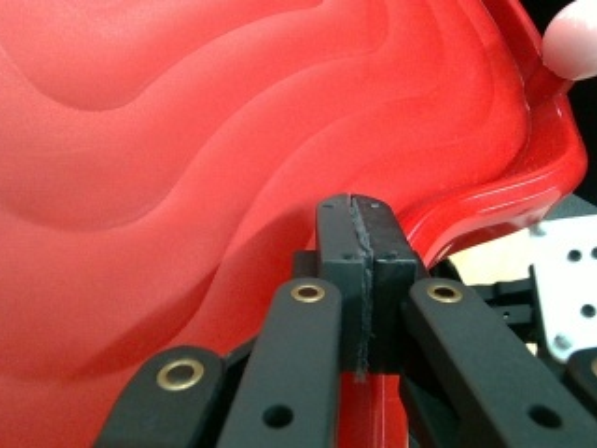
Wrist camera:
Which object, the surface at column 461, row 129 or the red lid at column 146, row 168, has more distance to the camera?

My answer is the surface at column 461, row 129.

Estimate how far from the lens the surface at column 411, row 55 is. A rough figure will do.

Depth: 0.15 m.

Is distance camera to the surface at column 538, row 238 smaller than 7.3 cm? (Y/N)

N

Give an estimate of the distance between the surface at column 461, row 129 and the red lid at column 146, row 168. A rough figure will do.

approx 0.12 m

